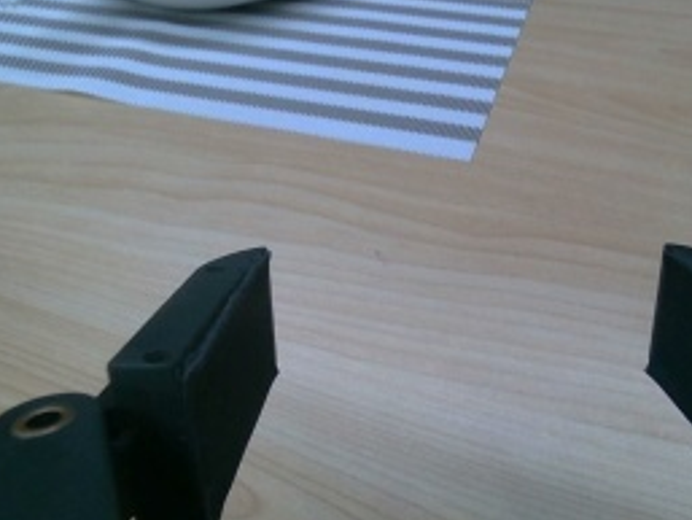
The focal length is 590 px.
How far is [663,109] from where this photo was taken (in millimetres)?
275

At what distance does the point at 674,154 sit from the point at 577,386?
5.27 inches

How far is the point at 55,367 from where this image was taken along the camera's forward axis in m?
0.221

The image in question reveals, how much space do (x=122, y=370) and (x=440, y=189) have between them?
0.670 ft

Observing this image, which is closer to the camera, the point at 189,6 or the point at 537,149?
the point at 537,149

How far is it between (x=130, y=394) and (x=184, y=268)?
18.1 cm

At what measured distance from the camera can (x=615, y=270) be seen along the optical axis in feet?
0.707

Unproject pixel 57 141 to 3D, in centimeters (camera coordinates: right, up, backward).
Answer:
(-14.5, 6.0, -31.3)

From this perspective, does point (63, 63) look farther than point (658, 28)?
Yes

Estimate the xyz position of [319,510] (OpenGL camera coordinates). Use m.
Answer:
(-0.007, -0.073, -0.175)

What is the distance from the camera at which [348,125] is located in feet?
0.964

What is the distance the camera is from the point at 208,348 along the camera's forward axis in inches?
2.91

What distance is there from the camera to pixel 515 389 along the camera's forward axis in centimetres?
19.1

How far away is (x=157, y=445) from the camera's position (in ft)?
0.232

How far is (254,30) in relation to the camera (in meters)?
0.368

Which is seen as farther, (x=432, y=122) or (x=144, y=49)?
(x=144, y=49)

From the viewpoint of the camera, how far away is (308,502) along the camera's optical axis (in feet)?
0.582

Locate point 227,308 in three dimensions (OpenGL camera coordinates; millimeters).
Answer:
(-16, -7, -82)

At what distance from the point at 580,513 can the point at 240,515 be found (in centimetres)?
9.9

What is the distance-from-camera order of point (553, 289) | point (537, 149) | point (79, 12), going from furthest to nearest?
point (79, 12)
point (537, 149)
point (553, 289)

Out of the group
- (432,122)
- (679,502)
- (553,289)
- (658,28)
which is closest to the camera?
(679,502)

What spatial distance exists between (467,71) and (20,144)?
0.235 metres

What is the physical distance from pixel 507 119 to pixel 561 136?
28 millimetres
